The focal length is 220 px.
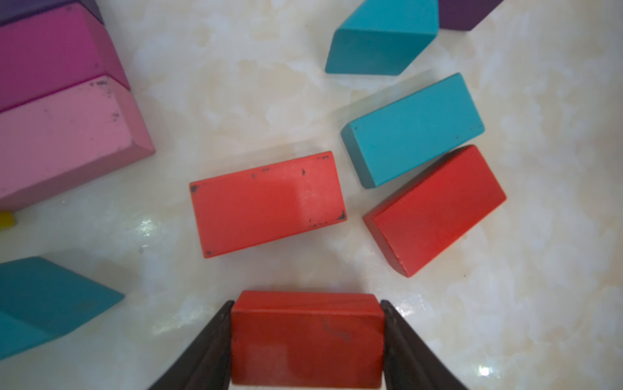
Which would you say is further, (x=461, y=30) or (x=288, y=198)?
(x=461, y=30)

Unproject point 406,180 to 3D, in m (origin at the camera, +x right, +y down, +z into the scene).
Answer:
(0.049, -0.005, 0.111)

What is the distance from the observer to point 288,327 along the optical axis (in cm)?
7.9

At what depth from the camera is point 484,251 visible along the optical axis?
0.115 metres

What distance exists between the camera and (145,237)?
0.317 ft

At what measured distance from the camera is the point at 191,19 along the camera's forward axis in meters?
0.103

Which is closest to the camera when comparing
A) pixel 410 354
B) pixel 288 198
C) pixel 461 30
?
pixel 410 354

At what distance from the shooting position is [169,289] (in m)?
0.097

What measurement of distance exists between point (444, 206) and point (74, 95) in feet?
0.513

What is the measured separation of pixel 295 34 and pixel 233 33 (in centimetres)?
3.0

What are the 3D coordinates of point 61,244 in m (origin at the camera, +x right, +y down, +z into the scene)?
(-0.105, 0.022, 0.093)

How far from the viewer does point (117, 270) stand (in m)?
0.095

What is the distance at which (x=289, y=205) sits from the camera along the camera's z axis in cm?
9.0

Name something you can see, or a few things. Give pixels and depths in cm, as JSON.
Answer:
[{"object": "red brick", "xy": [308, 344], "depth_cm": 7.9}]

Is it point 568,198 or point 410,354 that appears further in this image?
point 568,198

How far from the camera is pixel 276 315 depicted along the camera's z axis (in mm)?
79

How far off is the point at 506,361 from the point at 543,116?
0.417 ft

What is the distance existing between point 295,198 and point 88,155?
80 millimetres
